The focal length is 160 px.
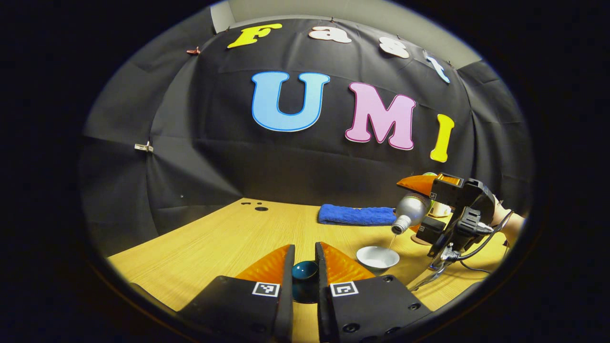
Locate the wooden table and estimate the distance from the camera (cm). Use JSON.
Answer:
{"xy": [228, 238], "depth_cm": 28.6}

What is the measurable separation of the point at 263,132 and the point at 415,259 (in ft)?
2.254

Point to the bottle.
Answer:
(411, 211)

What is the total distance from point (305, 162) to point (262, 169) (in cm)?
18.8

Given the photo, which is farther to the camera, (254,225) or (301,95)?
(301,95)

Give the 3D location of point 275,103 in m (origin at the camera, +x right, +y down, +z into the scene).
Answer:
(-0.117, -0.324, 0.550)

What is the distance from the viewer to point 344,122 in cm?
59.0

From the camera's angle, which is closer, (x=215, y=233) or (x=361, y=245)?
(x=215, y=233)

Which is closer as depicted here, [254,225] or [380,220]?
[254,225]

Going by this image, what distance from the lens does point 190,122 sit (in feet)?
1.689

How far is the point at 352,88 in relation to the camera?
1.815 feet

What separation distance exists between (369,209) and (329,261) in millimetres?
553

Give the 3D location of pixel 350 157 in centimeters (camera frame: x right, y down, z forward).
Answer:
(19.5, -7.8, 62.3)

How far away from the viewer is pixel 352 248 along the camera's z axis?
0.988 feet

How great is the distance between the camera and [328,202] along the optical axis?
671 millimetres

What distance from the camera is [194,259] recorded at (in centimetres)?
16.9

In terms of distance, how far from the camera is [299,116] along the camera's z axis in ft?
1.874

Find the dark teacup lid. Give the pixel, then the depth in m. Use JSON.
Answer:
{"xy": [305, 271], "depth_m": 0.098}

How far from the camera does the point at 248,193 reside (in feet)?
2.214

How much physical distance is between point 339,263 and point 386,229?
1.381ft
